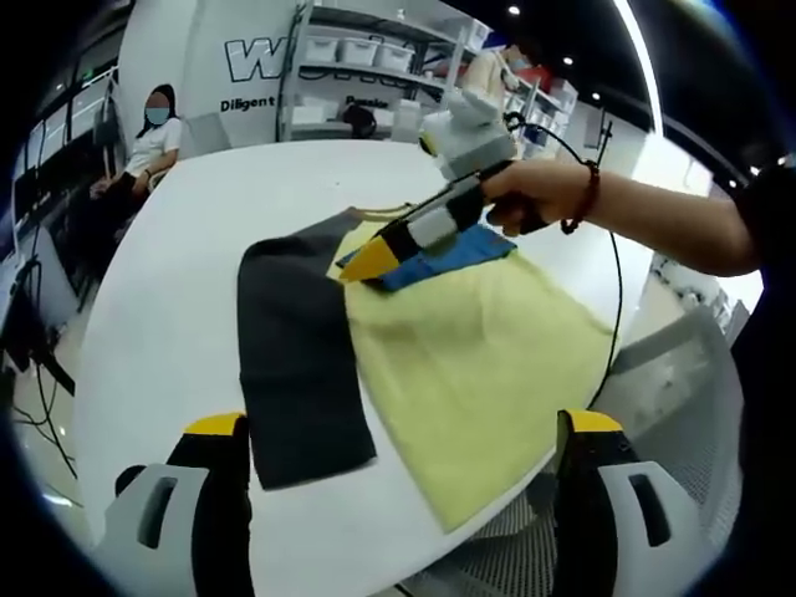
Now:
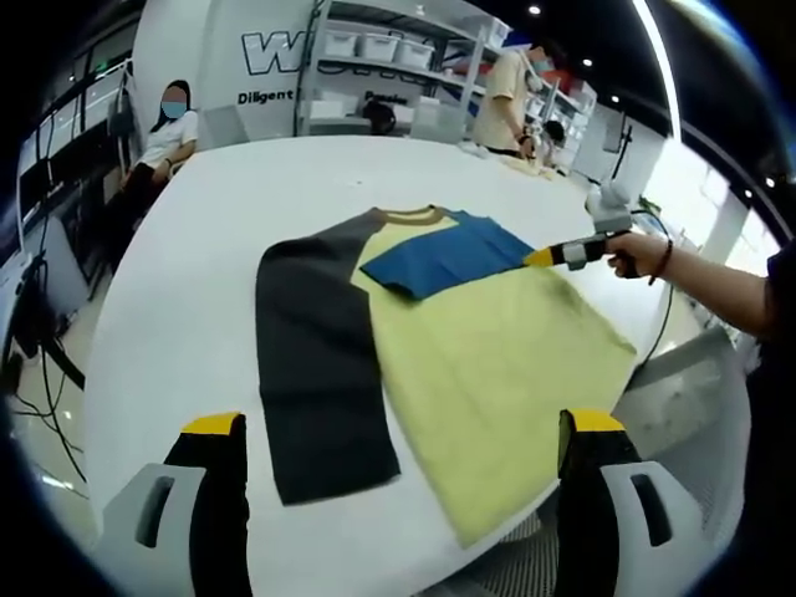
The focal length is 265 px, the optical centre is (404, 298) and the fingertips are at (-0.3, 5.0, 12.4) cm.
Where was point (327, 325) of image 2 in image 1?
[304, 317]
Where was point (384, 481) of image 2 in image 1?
[362, 464]
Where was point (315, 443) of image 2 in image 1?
[293, 429]
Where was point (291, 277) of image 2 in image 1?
[271, 274]
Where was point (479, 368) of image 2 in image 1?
[454, 354]
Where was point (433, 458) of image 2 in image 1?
[409, 440]
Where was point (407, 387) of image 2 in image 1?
[382, 373]
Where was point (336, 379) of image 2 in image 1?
[313, 367]
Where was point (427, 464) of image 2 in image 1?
[403, 446]
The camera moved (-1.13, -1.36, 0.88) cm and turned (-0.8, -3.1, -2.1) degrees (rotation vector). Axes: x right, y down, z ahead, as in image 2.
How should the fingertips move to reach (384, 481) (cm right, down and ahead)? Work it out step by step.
Same point in image 1: (362, 464)
Lens distortion: too large to triangulate
Depth by eye ≈ 15.2 cm
Right of the camera ≈ -1.4 cm
Down from the camera ≈ 12.8 cm
Offset = (right, down, depth) - fingertips = (-1.4, 12.8, 15.2) - (-0.3, 5.0, 12.4) = (-1.1, 7.8, 2.8) cm
Between the fingers? no
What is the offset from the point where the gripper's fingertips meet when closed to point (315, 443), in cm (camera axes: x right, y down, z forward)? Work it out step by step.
Same point in image 1: (293, 429)
Lens distortion: too large to triangulate
Depth by eye ≈ 16.0 cm
Right of the camera ≈ -6.4 cm
Down from the camera ≈ 10.3 cm
Offset = (right, down, depth) - fingertips = (-6.4, 10.3, 16.0) - (-0.3, 5.0, 12.4) = (-6.1, 5.3, 3.6) cm
Between the fingers? no
